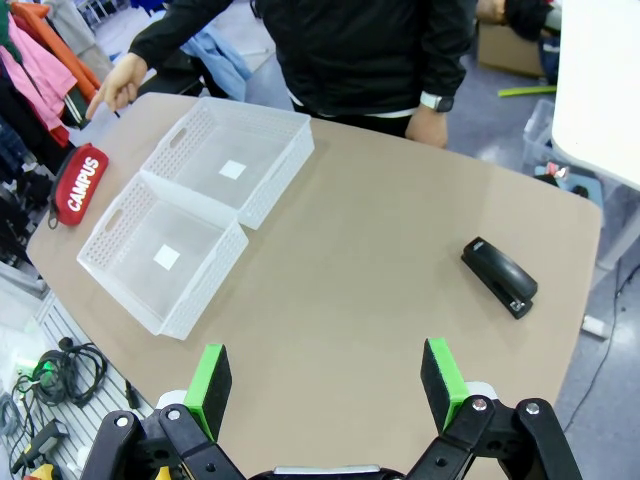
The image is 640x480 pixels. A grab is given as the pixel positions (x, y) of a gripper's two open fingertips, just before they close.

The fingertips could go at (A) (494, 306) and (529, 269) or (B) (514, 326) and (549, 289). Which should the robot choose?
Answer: A

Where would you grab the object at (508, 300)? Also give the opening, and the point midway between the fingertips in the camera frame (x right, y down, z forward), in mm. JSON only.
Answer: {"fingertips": [[477, 287], [525, 264]], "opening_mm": 77, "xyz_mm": [236, 37, 431]}

